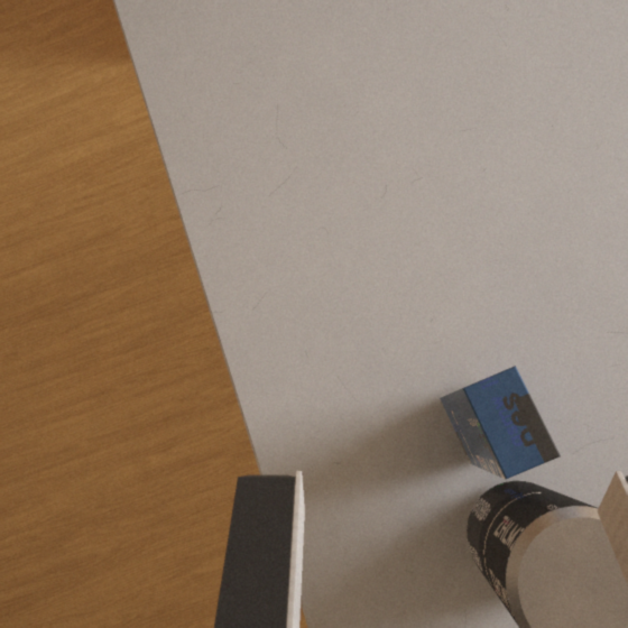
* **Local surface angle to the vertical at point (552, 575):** 90°
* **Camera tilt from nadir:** 13°
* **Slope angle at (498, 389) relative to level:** 0°
